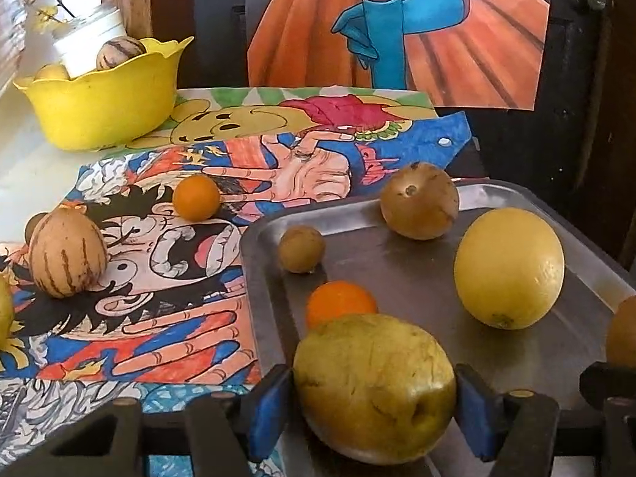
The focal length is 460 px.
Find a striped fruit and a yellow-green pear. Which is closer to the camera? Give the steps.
Striped fruit: at (66, 253), depth: about 21.4 cm
Yellow-green pear: at (375, 388), depth: about 12.2 cm
Depths: 12.2 < 21.4
Closer: yellow-green pear
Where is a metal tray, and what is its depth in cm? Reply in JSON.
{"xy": [582, 268], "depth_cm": 25.5}
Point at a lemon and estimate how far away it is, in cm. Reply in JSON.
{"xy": [509, 268], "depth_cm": 19.4}
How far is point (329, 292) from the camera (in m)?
0.20
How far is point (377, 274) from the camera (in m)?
0.26
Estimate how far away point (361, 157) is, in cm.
36.5
